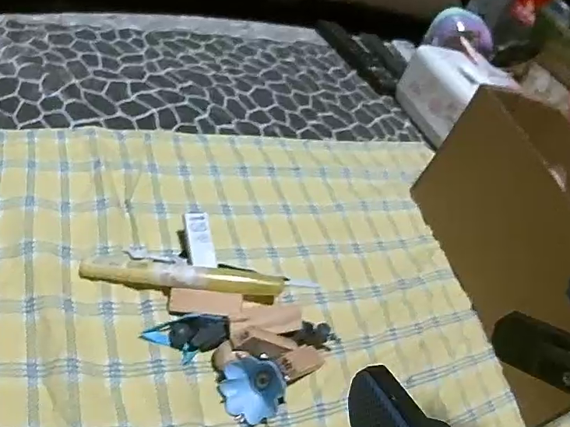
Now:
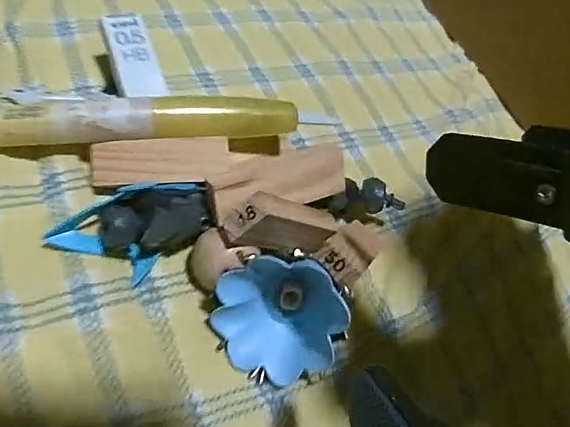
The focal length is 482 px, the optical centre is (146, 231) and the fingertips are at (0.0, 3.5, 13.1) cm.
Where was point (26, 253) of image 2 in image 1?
[130, 339]
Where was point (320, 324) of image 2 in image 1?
[274, 395]
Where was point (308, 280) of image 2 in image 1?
[271, 372]
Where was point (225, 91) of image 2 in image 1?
[250, 262]
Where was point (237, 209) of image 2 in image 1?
[240, 332]
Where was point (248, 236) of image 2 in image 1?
[243, 346]
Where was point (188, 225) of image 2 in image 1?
[215, 337]
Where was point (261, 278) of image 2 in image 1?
[247, 368]
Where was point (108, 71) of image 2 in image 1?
[183, 242]
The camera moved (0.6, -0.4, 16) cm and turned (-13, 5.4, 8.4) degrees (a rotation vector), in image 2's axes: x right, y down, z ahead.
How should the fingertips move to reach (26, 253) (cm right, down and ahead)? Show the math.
Same point in image 1: (130, 339)
Lens distortion: small
Corrected for the turn = (130, 339) rotated by (13, -5.4, -8.4) degrees = (93, 233)
Parallax in x = 93 − 26 = 67 px
Pixels from centre = 93 − 146 = -53 px
Depth = (focal length × move right − pixels from centre × move ahead) ÷ parallax = (482 × 0.6 − (-53) × 16) ÷ 67 = (289.2 − (-848)) ÷ 67 = 1137.2 ÷ 67 = 17.0 cm
Right of the camera ≈ -4.4 cm
Down from the camera ≈ 0.8 cm
From the fingertips = (right, down, depth) − fingertips = (-4.4, 0.8, 17.0) − (0.0, 3.5, 13.1) = (-4.4, -2.7, 3.9) cm
Between the fingers? no
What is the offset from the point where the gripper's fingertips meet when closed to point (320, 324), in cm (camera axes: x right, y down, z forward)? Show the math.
Same point in image 1: (274, 395)
Lens distortion: too large to triangulate
Depth by eye ≈ 14.6 cm
Right of the camera ≈ 5.6 cm
Down from the camera ≈ 3.0 cm
From the fingertips = (right, down, depth) − fingertips = (5.6, 3.0, 14.6) − (0.0, 3.5, 13.1) = (5.6, -0.5, 1.5) cm
Between the fingers? no
